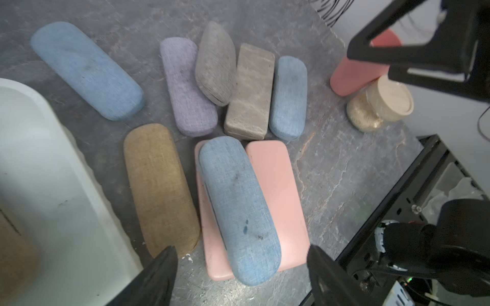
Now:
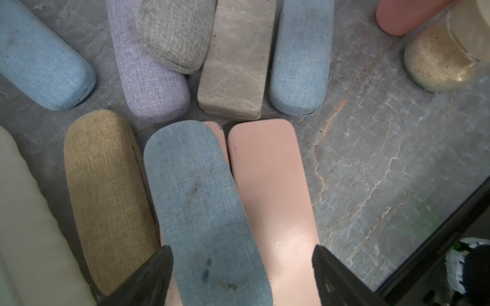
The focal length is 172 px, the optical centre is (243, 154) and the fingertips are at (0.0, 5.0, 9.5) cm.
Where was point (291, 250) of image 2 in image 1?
[287, 225]
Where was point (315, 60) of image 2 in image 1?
[298, 106]
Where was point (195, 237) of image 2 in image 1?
[238, 206]
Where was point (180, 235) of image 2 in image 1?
[229, 204]
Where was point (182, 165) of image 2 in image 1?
[227, 163]
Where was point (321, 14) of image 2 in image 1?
[300, 79]
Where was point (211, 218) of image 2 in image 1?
[246, 196]
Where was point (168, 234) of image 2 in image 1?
[222, 204]
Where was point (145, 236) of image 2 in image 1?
[192, 213]
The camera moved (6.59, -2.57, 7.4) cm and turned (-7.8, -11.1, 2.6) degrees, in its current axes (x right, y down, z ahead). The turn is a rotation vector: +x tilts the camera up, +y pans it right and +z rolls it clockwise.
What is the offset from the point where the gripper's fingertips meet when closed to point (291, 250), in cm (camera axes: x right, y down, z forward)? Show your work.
Match in image 1: (287, 225)
Lens distortion: small
Corrected for the turn = (287, 225) rotated by (7.8, 11.1, -2.6) degrees = (325, 200)
Shift in y = 200 - 250 = -50 px
Pixels from centre = 200 - 154 = 46 px
Depth = (focal length * move down - pixels from centre * move ahead) / shift = (172 * (-2.57) - 46 * 7.4) / (-50) = (-442.04 - 340.4) / (-50) = -782.44 / (-50) = 15.6 cm
Right of the camera ≈ 4.3 cm
Down from the camera ≈ 8.2 cm
From the fingertips = (right, down, depth) - fingertips = (4.3, 8.2, 15.6) - (0.0, 5.0, 9.5) = (4.3, 3.2, 6.1) cm
Between the fingers? no
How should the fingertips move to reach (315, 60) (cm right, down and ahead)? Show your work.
Match in image 1: (298, 106)
Lens distortion: small
Corrected for the turn = (298, 106) rotated by (7.8, 11.1, -2.6) degrees = (339, 70)
Shift in x = 339 - 315 = 24 px
Pixels from centre = 339 - 243 = 96 px
Depth = (focal length * move right - pixels from centre * move ahead) / shift = (172 * 6.59 - 96 * 7.4) / 24 = (1133.48 - 710.4) / 24 = 423.08 / 24 = 17.6 cm
Right of the camera ≈ 7.4 cm
Down from the camera ≈ -9.1 cm
From the fingertips = (right, down, depth) - fingertips = (7.4, -9.1, 17.6) - (0.0, 5.0, 9.5) = (7.4, -14.1, 8.1) cm
Between the fingers? no
